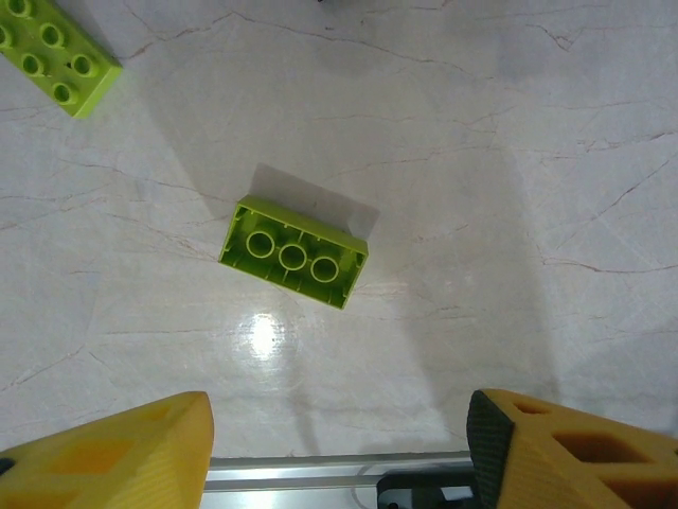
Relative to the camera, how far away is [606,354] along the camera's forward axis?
0.230 meters

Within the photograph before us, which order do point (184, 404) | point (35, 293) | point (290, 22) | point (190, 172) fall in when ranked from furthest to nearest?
point (35, 293) > point (190, 172) > point (290, 22) > point (184, 404)

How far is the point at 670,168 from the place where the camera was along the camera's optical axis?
0.641 ft

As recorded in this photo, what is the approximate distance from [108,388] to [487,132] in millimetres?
256

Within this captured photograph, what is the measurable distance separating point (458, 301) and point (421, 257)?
33 millimetres

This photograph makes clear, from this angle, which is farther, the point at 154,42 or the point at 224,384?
the point at 224,384

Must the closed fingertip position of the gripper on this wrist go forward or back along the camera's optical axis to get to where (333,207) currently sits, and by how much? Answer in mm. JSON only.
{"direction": "forward", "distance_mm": 115}

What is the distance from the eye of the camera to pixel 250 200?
0.643 ft

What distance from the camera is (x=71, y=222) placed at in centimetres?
21.5

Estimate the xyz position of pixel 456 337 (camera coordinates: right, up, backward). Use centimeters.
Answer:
(6.7, -4.5, -22.9)

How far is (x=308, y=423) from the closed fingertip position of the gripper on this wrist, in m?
0.175

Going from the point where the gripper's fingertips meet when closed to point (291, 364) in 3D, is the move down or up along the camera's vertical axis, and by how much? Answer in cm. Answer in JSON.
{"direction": "down", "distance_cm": 2.7}

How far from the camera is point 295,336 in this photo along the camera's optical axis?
233 millimetres

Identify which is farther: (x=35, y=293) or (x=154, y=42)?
(x=35, y=293)

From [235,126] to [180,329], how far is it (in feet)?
0.381

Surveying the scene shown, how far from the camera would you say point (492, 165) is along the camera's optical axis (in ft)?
0.649

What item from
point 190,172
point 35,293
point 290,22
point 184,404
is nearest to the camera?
point 184,404

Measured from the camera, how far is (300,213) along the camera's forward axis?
20.8 centimetres

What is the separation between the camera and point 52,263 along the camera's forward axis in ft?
0.732

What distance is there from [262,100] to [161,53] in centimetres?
4.9

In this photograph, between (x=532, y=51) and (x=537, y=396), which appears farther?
(x=537, y=396)

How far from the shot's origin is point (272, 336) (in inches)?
9.18

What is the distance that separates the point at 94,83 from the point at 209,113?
0.050 metres

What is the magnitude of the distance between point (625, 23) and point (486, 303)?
13.9 cm

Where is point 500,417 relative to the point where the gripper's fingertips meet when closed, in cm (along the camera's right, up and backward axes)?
(2.9, 0.5, 1.6)

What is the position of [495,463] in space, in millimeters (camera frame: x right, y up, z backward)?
(31, -40, -79)

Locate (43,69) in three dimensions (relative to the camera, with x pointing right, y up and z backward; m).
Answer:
(-0.125, 0.080, -0.178)
